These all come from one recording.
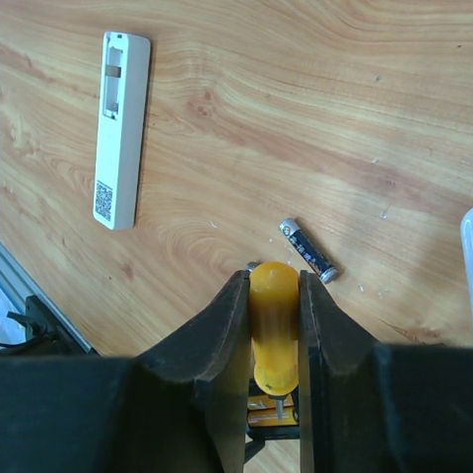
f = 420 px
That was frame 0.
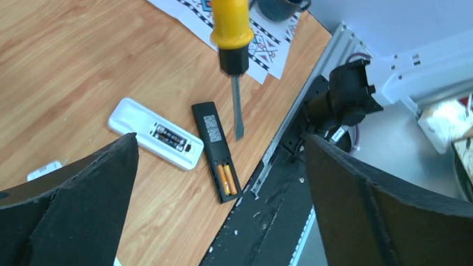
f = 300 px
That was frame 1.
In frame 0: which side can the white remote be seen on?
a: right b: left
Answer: b
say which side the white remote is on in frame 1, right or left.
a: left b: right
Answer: a
